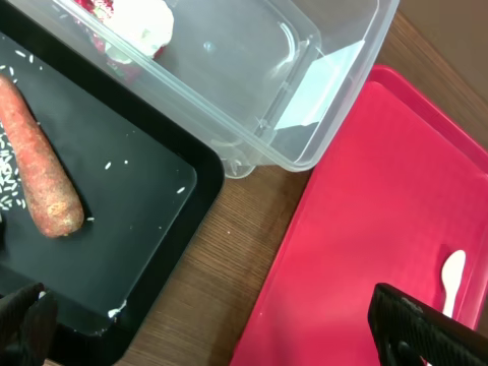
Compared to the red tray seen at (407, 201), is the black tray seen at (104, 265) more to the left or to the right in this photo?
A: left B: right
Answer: A
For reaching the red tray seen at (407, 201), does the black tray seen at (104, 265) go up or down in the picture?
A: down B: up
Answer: B
